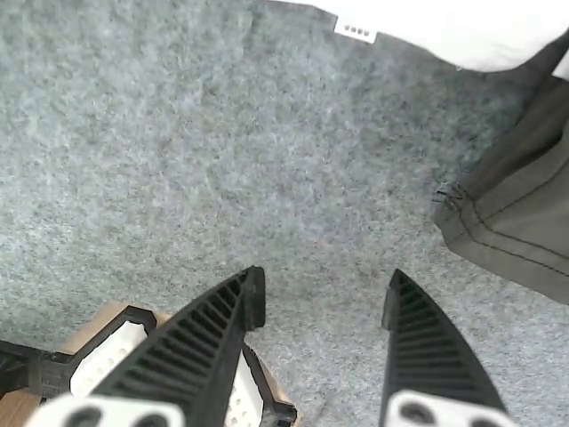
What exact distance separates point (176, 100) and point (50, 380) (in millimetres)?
199

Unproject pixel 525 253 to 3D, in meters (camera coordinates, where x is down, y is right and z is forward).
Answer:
(0.015, 0.090, 0.155)

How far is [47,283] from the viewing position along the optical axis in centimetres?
21.1

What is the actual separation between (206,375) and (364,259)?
0.121m

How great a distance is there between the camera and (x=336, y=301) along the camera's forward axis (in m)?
0.208

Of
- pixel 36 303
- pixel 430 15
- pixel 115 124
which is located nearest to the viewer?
pixel 430 15

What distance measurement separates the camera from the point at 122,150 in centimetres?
17.3

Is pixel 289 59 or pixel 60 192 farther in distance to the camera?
pixel 60 192

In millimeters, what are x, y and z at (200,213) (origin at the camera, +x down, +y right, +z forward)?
(0, -43, 186)

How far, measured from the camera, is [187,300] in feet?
0.694

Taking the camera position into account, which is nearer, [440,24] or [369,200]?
[440,24]

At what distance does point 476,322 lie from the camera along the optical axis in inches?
8.27

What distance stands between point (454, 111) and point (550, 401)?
0.632 feet

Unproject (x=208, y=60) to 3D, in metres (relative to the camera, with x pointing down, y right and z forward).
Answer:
(-0.059, -0.032, 0.154)

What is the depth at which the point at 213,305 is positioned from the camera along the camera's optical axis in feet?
0.371

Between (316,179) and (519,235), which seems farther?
(316,179)

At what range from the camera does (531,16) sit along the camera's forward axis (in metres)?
0.132

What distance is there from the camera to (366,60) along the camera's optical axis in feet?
0.495

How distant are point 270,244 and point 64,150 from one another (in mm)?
99

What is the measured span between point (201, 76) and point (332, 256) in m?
0.100

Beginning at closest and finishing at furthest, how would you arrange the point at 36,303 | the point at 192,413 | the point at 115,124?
the point at 192,413
the point at 115,124
the point at 36,303

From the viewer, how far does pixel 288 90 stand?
15.7cm
